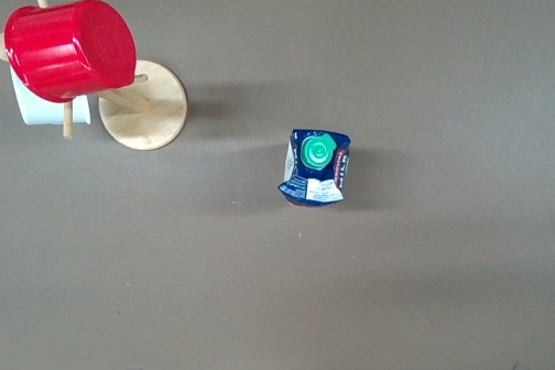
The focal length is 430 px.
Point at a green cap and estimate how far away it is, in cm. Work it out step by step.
Location: (319, 147)
Edge pixels: (301, 156), (335, 148)
Size in the image = √((335 - 301)² + (156 - 148)²) = 35 px
True size ≈ 3.5 cm
Depth = focal length × true size / size in the image = 430 × 3.5 / 35 = 43.0 cm
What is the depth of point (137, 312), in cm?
65.3
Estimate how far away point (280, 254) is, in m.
0.638
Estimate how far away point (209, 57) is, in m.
0.600
